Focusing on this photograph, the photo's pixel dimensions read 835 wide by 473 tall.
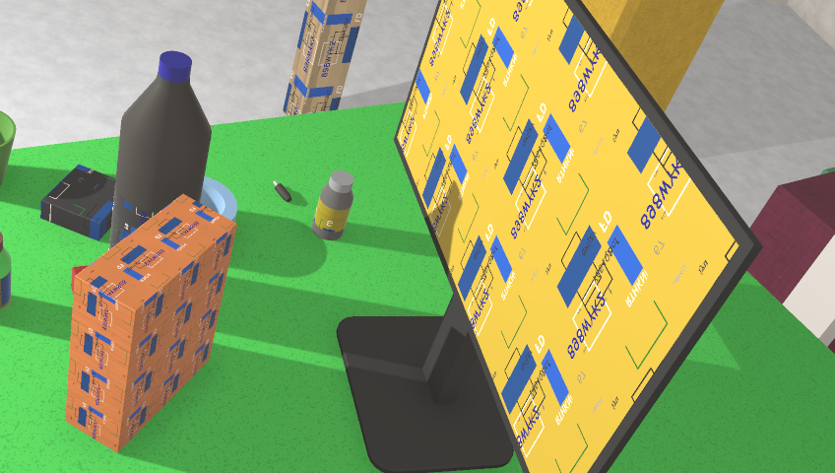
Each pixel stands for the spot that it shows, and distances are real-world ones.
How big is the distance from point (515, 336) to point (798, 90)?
3746mm

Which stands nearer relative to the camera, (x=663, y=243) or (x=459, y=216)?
(x=663, y=243)

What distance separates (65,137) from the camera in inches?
100.65

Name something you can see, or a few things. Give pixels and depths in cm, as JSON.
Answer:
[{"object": "bottle", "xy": [334, 206], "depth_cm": 119.8}]

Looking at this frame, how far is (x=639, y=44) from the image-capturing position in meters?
2.927

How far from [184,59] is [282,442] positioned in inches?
15.77

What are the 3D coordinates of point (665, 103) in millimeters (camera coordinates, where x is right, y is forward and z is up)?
(860, 3256, 460)

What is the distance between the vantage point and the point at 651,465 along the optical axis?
1.097 meters

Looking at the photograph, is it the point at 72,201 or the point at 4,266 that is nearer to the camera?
the point at 4,266

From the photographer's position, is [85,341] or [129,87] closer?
[85,341]

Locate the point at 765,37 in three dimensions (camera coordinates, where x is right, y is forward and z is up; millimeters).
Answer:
(1679, 4525, 957)

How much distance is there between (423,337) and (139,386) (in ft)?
1.218

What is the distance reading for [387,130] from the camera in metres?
1.466

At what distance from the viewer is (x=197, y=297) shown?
2.965 feet

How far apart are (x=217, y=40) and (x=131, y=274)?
2.453 m

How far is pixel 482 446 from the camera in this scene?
1035 millimetres

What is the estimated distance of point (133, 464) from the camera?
2.988 ft

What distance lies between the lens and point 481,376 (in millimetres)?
1113
